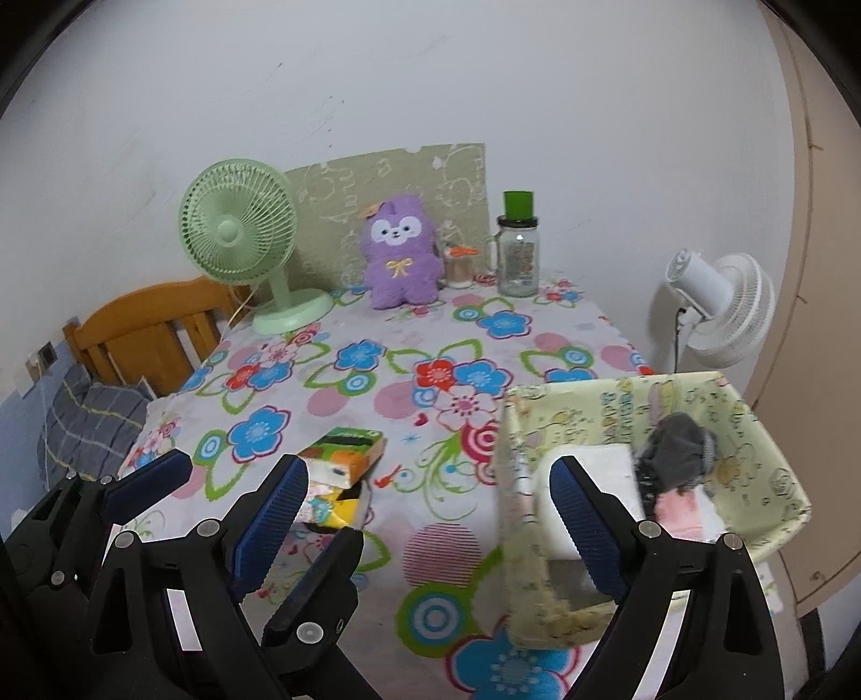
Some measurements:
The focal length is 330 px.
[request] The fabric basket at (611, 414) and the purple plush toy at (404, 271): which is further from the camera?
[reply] The purple plush toy
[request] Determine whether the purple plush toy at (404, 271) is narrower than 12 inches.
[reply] Yes
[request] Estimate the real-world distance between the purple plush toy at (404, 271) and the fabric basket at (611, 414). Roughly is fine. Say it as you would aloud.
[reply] Seventeen inches
